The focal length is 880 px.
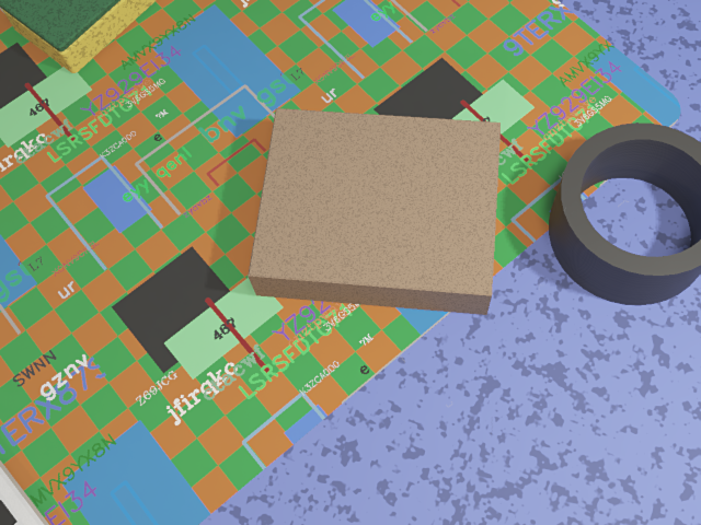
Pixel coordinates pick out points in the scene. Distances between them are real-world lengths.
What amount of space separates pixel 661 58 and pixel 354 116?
0.219 meters

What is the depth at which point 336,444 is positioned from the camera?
0.507 m

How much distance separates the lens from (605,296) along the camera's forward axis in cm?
52.8

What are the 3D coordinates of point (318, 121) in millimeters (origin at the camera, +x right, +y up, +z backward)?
(-20, 89, -552)

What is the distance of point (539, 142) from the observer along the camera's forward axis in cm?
57.7

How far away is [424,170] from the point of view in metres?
0.535

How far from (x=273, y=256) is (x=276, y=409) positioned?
90 millimetres

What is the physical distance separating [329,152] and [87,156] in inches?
6.76

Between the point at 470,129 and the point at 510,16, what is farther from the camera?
the point at 510,16

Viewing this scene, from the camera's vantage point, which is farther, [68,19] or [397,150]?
[68,19]

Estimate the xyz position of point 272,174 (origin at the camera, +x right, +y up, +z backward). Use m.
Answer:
(-0.048, 0.054, -0.539)

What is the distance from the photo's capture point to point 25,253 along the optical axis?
56.6cm

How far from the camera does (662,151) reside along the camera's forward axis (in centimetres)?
52.6

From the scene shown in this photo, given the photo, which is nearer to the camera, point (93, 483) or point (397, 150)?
point (93, 483)

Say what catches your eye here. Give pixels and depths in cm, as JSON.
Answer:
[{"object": "box", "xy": [378, 211], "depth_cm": 52.5}]

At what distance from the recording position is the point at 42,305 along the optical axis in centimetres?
55.1

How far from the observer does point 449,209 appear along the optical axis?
20.61 inches

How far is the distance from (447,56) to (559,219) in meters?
0.158
